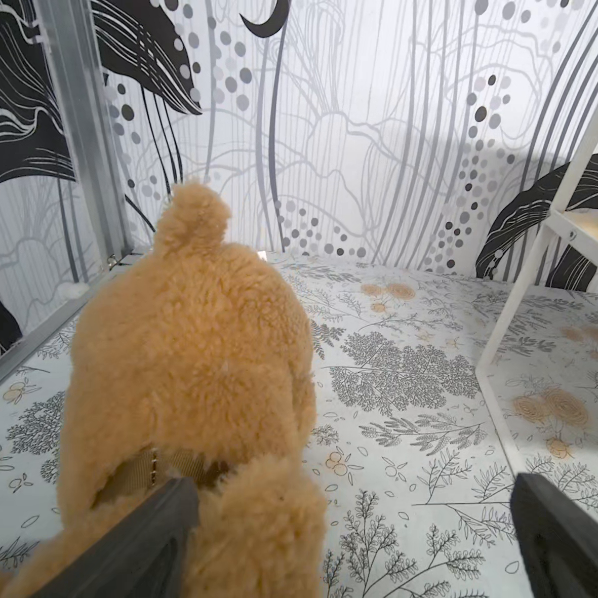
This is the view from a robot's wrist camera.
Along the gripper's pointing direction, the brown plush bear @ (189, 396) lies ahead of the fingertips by 4 centimetres.
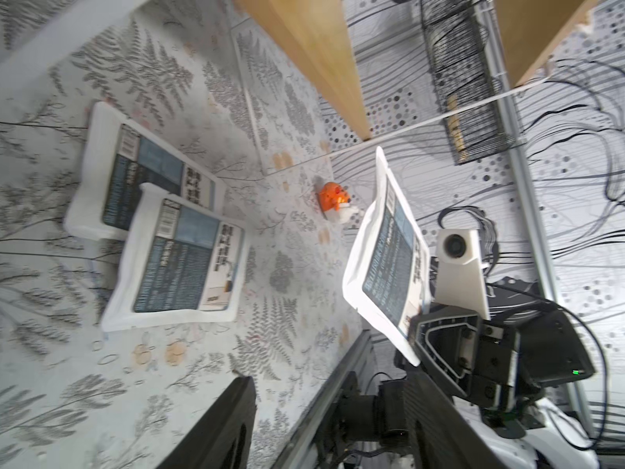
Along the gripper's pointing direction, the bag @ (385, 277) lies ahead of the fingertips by 7 centimetres.
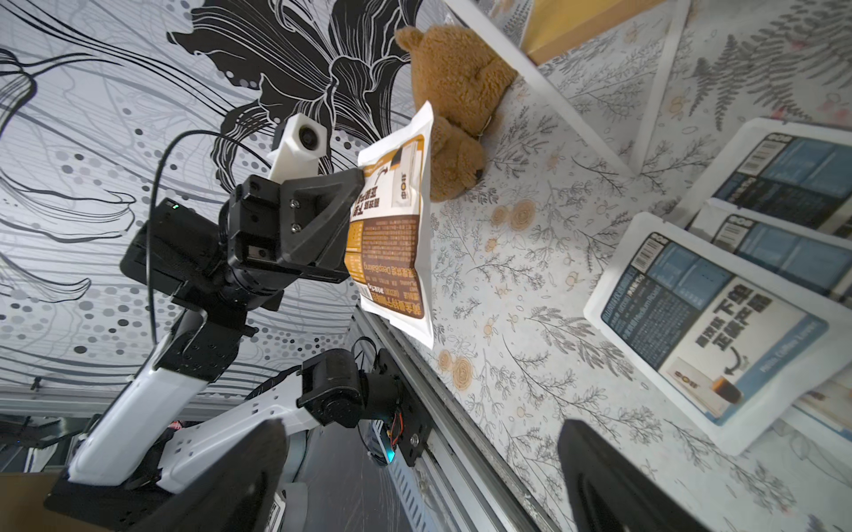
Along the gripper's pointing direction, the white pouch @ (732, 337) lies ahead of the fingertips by 8 centimetres.
